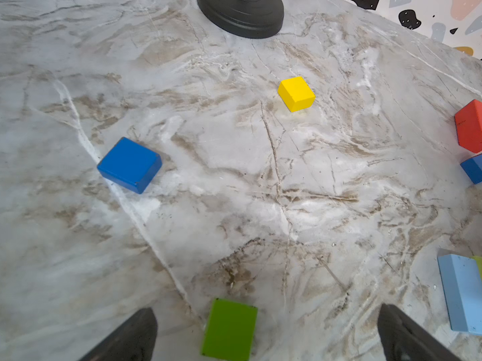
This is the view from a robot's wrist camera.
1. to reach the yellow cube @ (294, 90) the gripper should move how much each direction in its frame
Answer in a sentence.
Getting the fingertips onto the yellow cube @ (294, 90) requires moving 30 mm right, 71 mm up and 203 mm forward.
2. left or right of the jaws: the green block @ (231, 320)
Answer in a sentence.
Relative to my fingers, the green block @ (231, 320) is on my left.
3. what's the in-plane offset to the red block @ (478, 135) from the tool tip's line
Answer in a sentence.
To face the red block @ (478, 135) head-on, the hand should translate 274 mm right and 20 mm up.
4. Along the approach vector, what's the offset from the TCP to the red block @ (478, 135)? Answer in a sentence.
For the fingertips to be even with the red block @ (478, 135), the arm must advance 228 mm.
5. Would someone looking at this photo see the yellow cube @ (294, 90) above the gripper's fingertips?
Yes.
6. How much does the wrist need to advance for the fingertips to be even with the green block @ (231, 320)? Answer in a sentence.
Looking down the gripper's axis, the fingertips are behind the green block @ (231, 320) by 32 mm.
